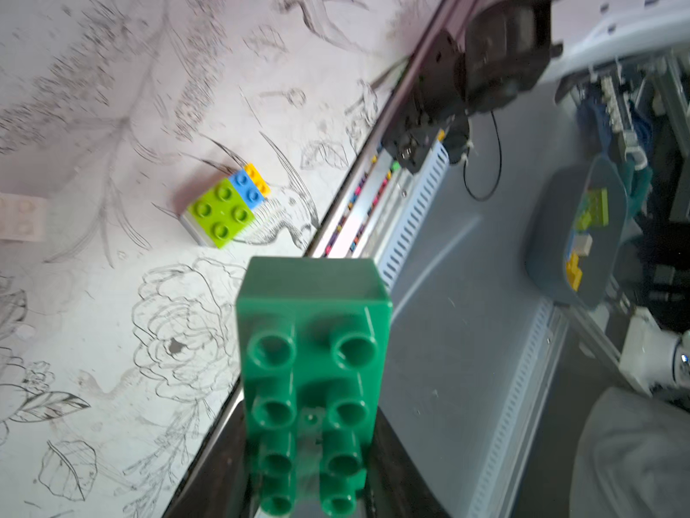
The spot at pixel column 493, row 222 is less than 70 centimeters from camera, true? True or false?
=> True
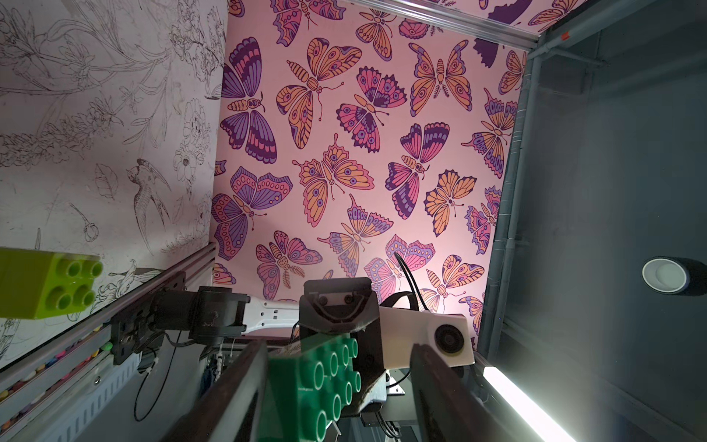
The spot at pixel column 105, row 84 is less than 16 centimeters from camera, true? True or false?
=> False
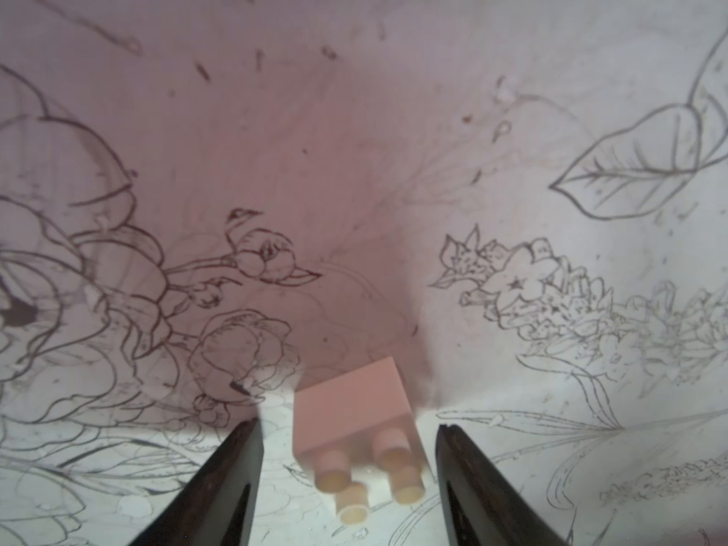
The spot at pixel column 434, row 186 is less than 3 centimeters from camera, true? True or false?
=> False
